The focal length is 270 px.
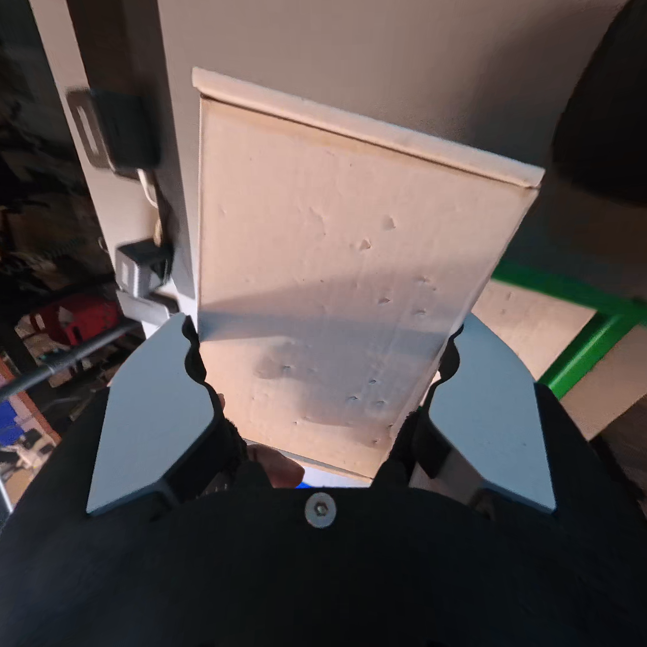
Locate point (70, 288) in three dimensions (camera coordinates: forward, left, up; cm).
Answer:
(121.4, 113.2, 15.7)

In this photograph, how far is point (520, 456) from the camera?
6.2cm

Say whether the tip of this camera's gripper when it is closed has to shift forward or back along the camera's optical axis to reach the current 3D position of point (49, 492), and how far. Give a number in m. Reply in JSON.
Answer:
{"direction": "back", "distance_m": 0.088}

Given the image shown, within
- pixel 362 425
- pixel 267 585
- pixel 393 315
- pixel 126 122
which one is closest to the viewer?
pixel 267 585

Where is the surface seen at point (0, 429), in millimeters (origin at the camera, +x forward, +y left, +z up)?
(1523, 1814, -593)

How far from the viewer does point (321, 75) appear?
0.24 m

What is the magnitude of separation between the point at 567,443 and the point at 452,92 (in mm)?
266

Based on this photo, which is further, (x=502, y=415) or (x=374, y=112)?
(x=374, y=112)

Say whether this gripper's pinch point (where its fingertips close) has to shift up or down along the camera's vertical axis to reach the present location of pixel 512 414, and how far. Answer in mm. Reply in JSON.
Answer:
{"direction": "down", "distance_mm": 34}

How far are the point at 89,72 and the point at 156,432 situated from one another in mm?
491

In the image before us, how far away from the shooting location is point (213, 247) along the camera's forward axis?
0.10 meters

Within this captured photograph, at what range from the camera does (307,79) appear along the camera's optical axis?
0.818ft

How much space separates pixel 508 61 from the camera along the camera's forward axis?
197mm

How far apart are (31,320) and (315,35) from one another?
2.52 metres

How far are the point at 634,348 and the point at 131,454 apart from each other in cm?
38.3

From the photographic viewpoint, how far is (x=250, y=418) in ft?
0.45

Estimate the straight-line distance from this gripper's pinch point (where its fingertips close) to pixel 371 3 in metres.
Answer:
0.25

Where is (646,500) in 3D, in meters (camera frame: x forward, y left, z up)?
(0.573, -0.682, -0.374)

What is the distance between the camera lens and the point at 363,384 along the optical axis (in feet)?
0.39

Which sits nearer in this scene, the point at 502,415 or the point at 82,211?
the point at 502,415

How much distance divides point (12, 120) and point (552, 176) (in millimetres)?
2337

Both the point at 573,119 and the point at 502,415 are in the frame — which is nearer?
the point at 502,415

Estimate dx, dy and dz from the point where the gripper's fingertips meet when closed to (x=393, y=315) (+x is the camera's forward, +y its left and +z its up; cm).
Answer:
(-4.1, -2.7, -0.7)

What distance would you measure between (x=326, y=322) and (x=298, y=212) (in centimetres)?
4.2

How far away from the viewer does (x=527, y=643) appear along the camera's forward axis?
0.04 m

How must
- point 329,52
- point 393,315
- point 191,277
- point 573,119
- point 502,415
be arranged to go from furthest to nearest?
point 191,277 → point 329,52 → point 573,119 → point 393,315 → point 502,415

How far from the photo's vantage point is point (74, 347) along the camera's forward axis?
1.756ft
